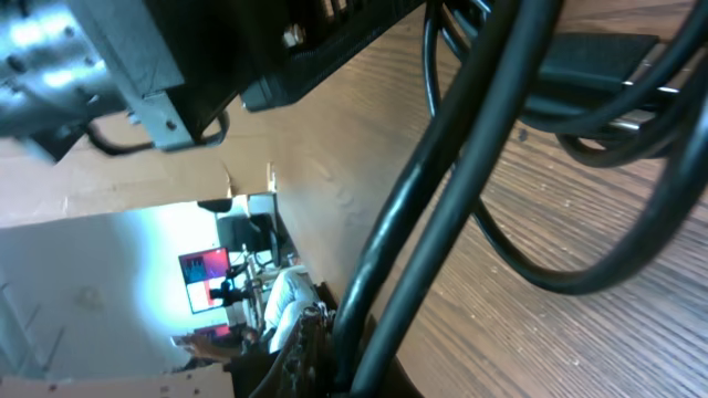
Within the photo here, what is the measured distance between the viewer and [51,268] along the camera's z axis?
2.91 meters

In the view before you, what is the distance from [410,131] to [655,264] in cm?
16.4

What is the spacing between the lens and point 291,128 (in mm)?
627

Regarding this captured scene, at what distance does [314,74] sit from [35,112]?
0.11 m

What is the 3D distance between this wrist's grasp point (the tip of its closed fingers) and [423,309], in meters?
0.20

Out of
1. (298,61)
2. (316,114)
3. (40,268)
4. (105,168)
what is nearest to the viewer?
(298,61)

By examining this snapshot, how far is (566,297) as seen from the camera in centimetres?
15.3

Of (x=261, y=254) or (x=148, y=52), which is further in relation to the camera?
(x=261, y=254)

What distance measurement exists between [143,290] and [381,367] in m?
3.69

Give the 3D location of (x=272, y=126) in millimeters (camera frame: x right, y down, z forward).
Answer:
(-177, -161, 817)

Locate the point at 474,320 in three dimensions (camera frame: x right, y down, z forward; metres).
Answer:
(0.075, 0.075, 0.217)

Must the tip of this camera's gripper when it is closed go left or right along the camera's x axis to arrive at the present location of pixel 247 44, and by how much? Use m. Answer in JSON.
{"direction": "left", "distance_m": 0.029}

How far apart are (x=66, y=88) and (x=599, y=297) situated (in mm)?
210

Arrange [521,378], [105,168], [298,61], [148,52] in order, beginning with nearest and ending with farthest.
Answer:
1. [148,52]
2. [298,61]
3. [521,378]
4. [105,168]

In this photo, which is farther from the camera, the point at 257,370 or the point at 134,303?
the point at 134,303

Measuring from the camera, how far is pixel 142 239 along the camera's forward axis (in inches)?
122.54

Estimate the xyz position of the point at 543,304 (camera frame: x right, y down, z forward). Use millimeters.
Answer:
(90, 50, 165)

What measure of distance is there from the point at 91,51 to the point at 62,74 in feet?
0.05

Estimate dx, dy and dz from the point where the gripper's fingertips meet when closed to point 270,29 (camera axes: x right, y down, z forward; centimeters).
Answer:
(-2.3, -8.3, 0.7)

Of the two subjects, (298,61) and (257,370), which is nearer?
(298,61)

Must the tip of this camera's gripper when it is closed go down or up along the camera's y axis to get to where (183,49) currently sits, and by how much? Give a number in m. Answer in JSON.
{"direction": "up", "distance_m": 0.073}

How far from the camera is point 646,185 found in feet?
0.39

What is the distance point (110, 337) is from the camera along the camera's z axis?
3.09 m

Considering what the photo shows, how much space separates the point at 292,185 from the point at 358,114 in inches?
15.38

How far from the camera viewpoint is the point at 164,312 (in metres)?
3.23

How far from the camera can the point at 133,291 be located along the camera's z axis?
312.7 cm

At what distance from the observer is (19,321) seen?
2.88 meters
